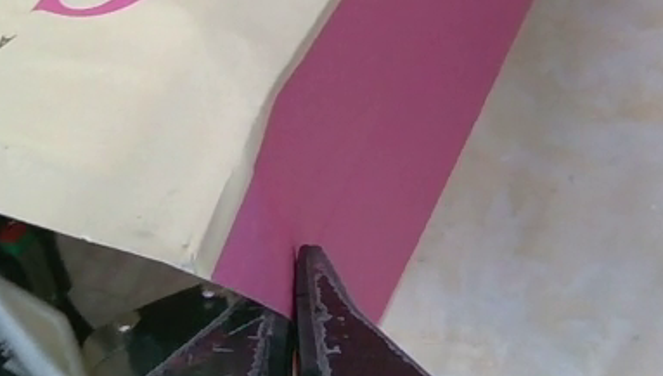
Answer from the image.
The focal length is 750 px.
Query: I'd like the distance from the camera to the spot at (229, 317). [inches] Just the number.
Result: 4.0
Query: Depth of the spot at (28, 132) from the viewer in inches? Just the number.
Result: 4.4
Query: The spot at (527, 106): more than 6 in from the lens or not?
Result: yes
